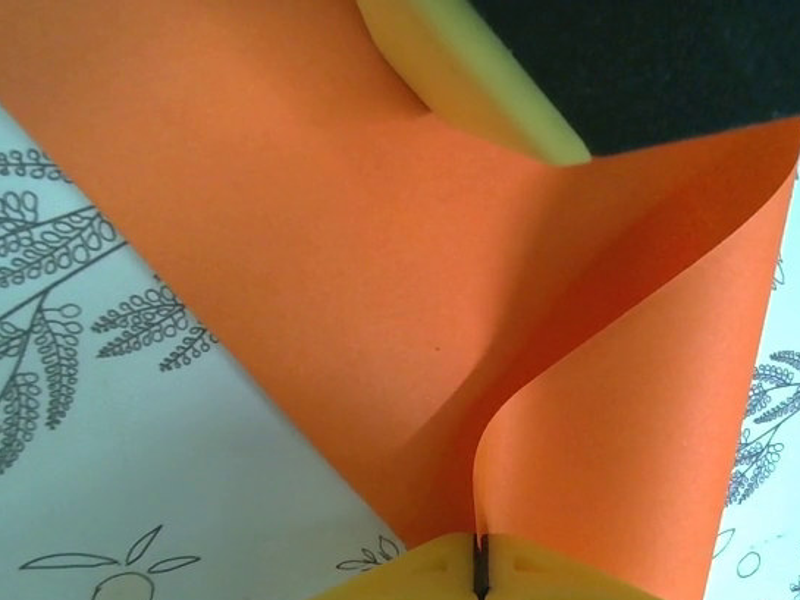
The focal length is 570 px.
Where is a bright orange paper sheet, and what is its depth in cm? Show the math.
Location: (502, 330)
Endpoints: (102, 208), (753, 358)
Size in the image = √((753 - 102)² + (358 - 208)²) = 668 px
Real size ≈ 10.8 cm
Depth = focal length · real size / size in the image = 570 · 10.8 / 668 = 9.2 cm
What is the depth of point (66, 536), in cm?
8.1
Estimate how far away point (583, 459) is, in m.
0.10
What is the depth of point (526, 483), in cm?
9.7
